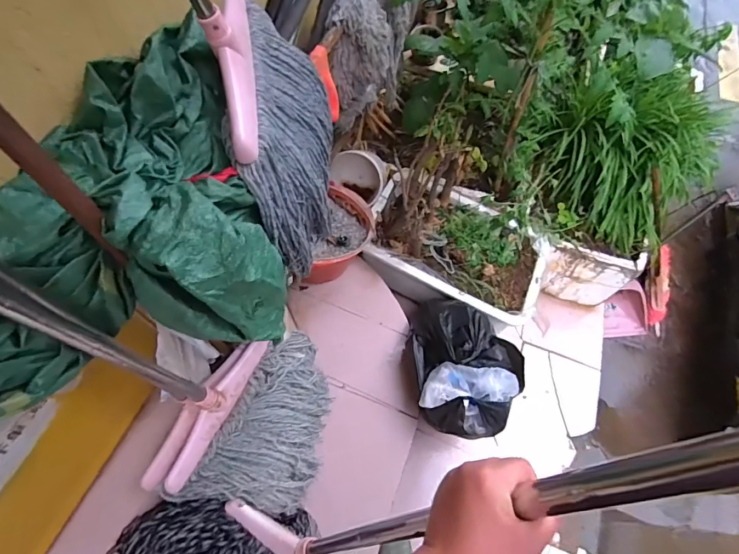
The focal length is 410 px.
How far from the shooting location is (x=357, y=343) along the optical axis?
118.1cm

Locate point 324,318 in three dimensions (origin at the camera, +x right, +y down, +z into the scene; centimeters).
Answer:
(-12.8, 11.5, 120.1)

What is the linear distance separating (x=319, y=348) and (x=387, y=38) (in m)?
0.832

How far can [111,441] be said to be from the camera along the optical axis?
2.778 feet

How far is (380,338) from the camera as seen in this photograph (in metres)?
1.168

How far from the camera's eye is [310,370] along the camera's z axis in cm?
92.8

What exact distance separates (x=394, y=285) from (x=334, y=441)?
44.6 cm

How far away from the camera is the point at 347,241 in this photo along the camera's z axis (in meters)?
1.100

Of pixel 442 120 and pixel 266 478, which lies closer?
pixel 266 478

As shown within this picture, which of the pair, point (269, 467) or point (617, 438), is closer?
point (269, 467)

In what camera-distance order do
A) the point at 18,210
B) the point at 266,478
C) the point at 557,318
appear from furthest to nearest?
the point at 557,318
the point at 266,478
the point at 18,210

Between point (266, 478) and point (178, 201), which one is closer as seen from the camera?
point (178, 201)

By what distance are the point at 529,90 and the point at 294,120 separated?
72.4cm

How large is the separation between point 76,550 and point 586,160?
1601mm

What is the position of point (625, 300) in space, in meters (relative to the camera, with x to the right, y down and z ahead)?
(1.035, 0.089, 1.645)

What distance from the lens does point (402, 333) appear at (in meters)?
1.155

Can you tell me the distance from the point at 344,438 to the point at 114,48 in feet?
3.038

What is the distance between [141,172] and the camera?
0.497 m

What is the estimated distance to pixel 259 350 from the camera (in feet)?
2.942

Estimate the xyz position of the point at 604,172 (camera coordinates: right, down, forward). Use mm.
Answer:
(733, -328, 1245)

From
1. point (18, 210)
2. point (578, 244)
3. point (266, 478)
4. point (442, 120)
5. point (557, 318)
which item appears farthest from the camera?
point (557, 318)

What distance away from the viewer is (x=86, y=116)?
50.1 centimetres

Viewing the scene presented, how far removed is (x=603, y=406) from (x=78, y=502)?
5.368 feet
